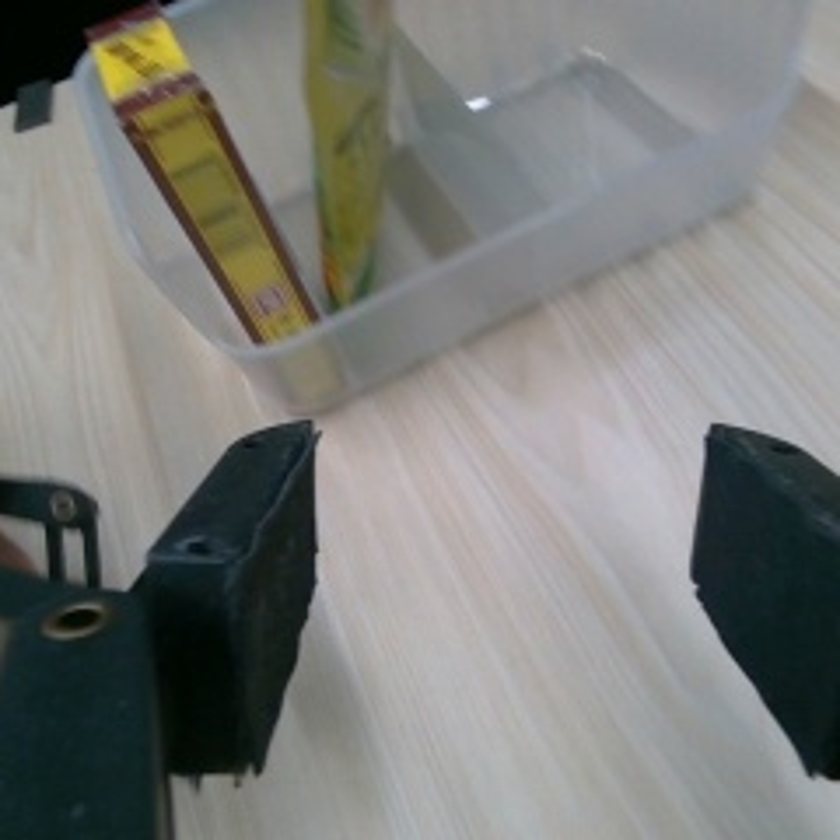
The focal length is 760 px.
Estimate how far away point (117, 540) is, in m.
0.273
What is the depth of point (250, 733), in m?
0.073
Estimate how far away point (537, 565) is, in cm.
23.9
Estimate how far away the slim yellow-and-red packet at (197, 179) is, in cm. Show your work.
Physical size: about 2.2 cm
Edges: (166, 195), (238, 159)
Apparent size = sqrt((238 - 166)^2 + (195 - 159)^2) = 80 px
Depth = focal length * physical size / apparent size = 760 * 2.2 / 80 = 20.9 cm
